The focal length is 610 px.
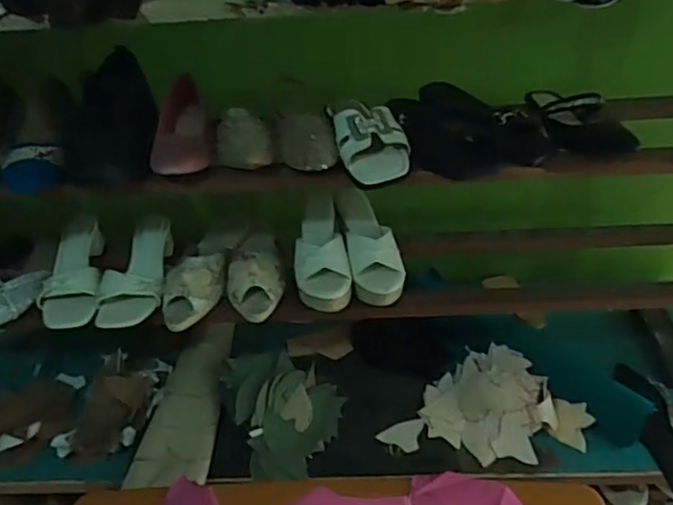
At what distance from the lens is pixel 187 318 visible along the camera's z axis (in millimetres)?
885

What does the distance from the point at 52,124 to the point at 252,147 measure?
10.60 inches

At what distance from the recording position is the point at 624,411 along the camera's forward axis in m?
1.011

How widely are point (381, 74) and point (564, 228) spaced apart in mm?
501

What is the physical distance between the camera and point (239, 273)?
3.036 ft

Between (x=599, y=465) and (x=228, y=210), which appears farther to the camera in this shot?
(x=228, y=210)

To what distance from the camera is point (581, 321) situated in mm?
1225

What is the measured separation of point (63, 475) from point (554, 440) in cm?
81.9

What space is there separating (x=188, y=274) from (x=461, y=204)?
630 millimetres

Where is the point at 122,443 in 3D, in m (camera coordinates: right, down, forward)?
(-0.359, 0.319, 1.022)

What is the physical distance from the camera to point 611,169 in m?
0.814

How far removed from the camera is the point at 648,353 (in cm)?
113.2

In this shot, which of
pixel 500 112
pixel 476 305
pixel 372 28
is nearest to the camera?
pixel 500 112

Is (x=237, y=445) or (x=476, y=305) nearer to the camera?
(x=237, y=445)

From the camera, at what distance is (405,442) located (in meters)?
1.019

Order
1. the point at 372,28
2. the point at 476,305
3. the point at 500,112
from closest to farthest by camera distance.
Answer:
the point at 500,112 → the point at 372,28 → the point at 476,305

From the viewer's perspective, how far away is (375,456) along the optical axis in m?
1.146

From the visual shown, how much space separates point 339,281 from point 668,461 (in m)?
0.596

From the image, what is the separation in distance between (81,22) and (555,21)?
0.743 meters

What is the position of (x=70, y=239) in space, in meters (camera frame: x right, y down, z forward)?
(-0.434, -0.021, 0.993)

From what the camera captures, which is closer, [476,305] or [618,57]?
[618,57]

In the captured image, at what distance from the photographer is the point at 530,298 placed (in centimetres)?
128.4

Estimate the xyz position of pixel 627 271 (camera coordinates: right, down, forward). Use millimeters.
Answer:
(556, 36, 1185)
